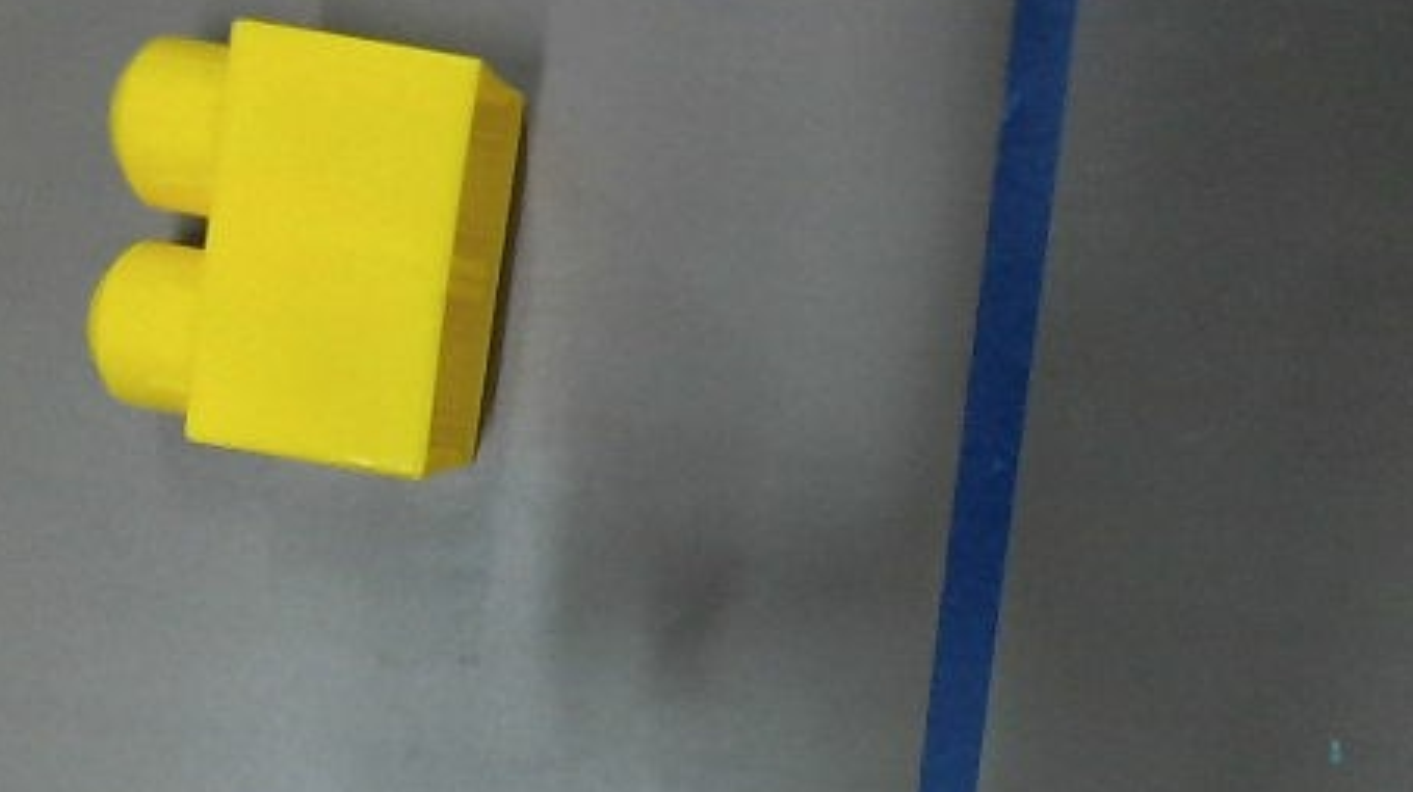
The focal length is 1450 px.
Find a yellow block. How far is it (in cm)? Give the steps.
Location: (325, 328)
Endpoints: (269, 450), (328, 36)
Size in the image = sqrt((328 - 269)^2 + (450 - 36)^2) = 418 px
True size ≈ 6.1 cm
Distance from the camera = focal length * true size / size in the image = 1450 * 6.1 / 418 = 21.2 cm
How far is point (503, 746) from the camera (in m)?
0.252
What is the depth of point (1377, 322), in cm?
23.5
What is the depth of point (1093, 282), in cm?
23.6
